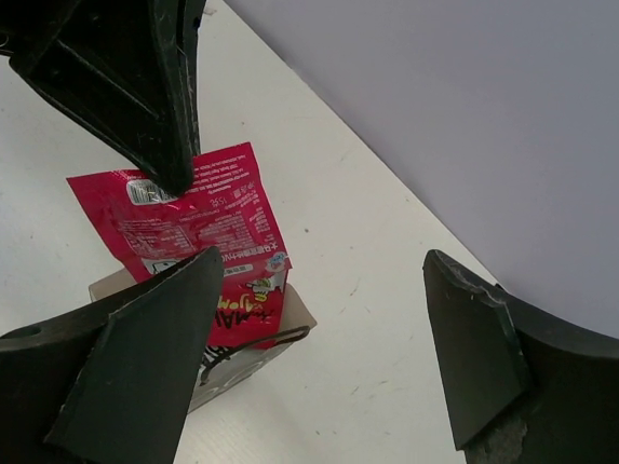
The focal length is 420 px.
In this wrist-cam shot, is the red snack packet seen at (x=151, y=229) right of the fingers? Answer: No
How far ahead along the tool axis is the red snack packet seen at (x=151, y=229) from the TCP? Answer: ~46 millimetres
